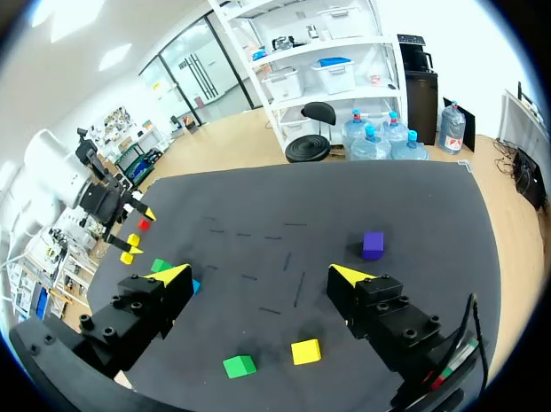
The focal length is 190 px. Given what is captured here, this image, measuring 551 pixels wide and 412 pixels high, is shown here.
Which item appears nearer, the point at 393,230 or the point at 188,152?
the point at 393,230

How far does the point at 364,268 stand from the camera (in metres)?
0.248

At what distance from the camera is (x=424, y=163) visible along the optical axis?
1.040 ft

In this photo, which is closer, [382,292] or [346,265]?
[382,292]

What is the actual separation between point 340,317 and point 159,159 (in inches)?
173.03

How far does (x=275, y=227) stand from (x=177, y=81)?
4.250m

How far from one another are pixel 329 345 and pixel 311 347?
0.116ft

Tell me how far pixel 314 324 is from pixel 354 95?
1.383 metres

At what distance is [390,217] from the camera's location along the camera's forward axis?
28.1 centimetres

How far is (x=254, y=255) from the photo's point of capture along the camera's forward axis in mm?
332

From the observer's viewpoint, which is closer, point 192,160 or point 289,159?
point 289,159

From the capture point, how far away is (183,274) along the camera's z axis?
0.301 ft

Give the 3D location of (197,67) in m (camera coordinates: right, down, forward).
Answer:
(-1.477, -2.686, 2.664)

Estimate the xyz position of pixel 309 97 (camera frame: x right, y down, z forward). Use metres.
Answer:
(0.263, -0.819, 1.227)

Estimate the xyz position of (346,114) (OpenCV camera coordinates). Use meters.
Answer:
(0.623, -0.784, 1.404)

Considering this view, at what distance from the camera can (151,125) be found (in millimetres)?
3383

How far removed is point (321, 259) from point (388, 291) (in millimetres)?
226

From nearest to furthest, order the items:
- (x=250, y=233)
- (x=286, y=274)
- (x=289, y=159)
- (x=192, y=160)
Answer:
1. (x=286, y=274)
2. (x=250, y=233)
3. (x=289, y=159)
4. (x=192, y=160)

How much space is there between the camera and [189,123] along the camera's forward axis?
146.43 inches

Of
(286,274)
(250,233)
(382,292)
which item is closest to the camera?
(382,292)

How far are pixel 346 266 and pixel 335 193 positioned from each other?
153 mm

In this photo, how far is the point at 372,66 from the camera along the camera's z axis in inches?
43.50

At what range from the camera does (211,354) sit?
0.725 feet
